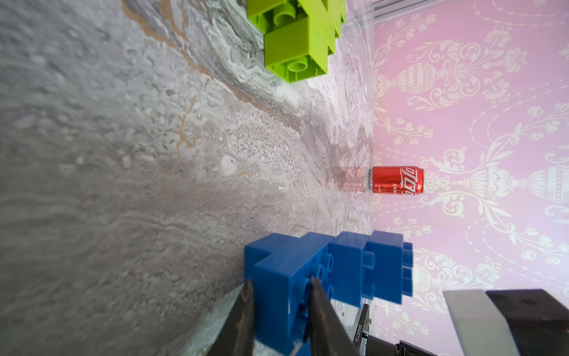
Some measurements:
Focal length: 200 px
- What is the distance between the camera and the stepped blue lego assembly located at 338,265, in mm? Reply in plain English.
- It's 117 millimeters away.
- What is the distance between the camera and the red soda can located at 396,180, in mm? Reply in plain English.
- It's 475 millimeters away.
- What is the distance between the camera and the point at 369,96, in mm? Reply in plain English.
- It's 510 millimeters away.
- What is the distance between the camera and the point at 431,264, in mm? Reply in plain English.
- It's 592 millimeters away.
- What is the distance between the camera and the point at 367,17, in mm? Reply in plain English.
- It's 460 millimeters away.
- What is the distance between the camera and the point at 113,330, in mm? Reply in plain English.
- It's 63 millimeters away.
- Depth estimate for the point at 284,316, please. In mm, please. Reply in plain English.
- Roughly 81 millimeters.
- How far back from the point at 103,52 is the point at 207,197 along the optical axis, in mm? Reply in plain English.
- 33 millimeters more distance.
